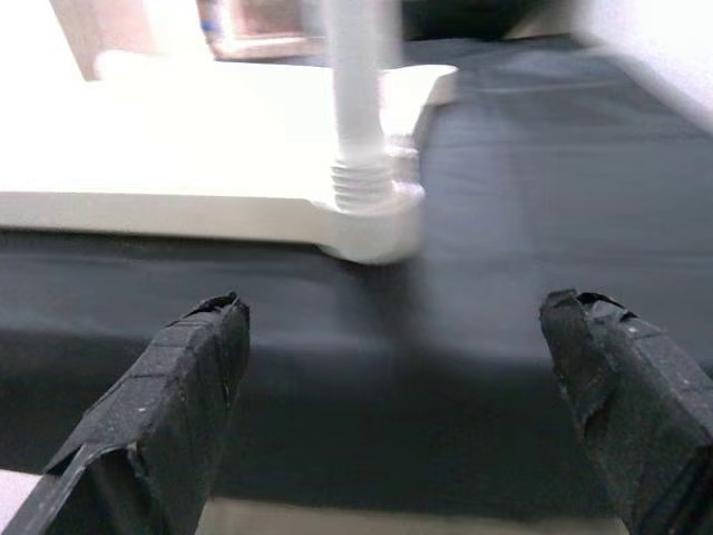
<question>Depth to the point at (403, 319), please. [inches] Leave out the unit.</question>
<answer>8.5</answer>
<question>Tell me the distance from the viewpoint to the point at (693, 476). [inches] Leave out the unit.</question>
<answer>2.4</answer>
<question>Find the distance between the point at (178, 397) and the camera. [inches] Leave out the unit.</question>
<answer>2.7</answer>
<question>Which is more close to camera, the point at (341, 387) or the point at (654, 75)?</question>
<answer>point at (341, 387)</answer>
